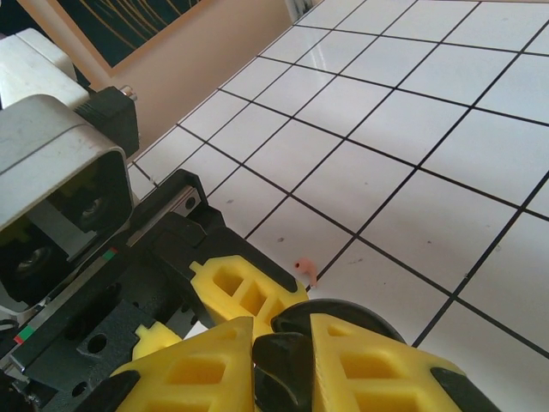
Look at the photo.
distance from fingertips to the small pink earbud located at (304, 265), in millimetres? 240 millimeters
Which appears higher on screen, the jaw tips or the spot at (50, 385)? the jaw tips
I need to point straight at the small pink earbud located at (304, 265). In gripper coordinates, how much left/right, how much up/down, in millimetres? right 26 millimeters / down 124 millimeters
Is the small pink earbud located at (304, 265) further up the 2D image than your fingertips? yes
